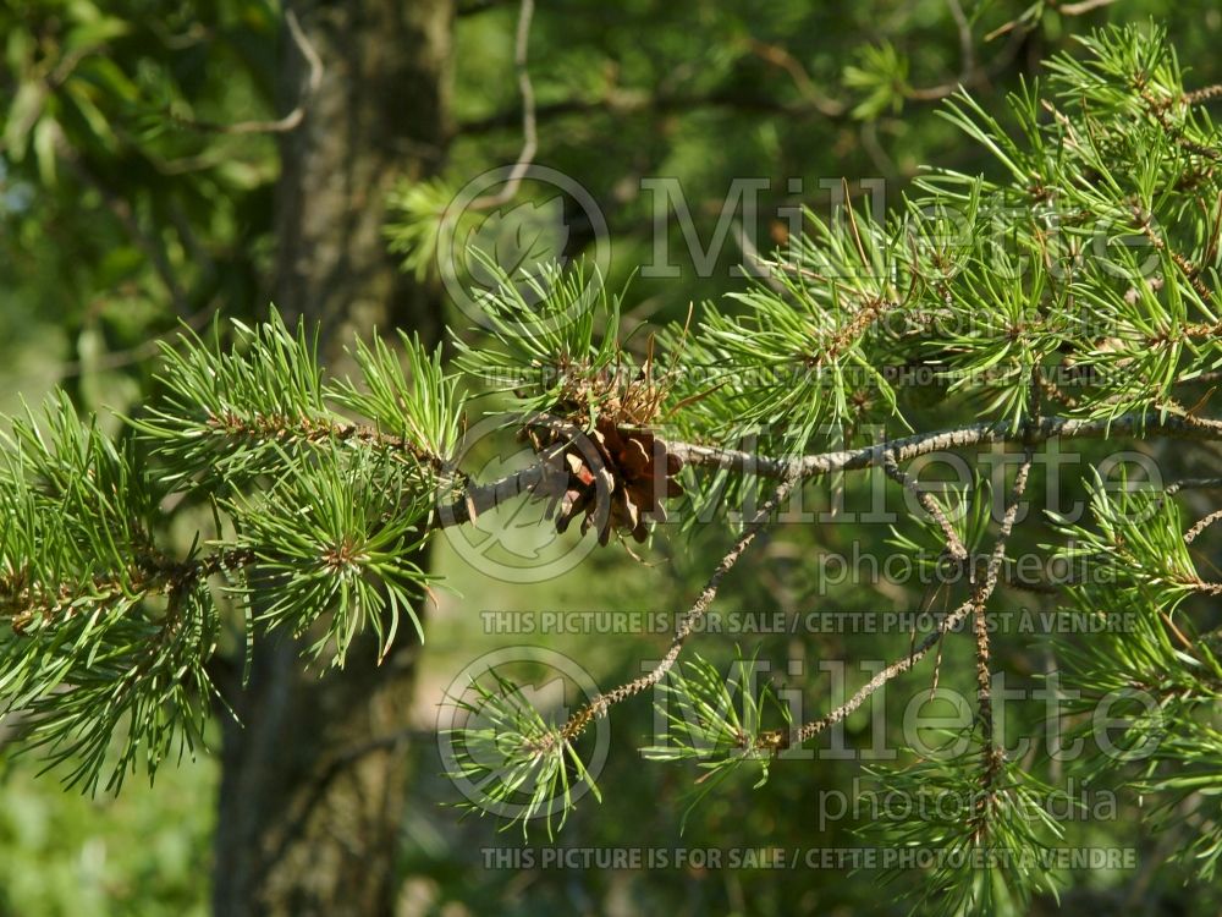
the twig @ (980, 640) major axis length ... 11.3 centimetres
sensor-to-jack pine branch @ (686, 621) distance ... 51.8 centimetres
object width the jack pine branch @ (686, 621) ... 0.4 centimetres
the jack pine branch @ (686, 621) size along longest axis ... 10.1 centimetres
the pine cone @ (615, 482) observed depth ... 53.3 centimetres
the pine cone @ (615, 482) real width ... 4.0 centimetres
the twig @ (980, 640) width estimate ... 0.3 centimetres
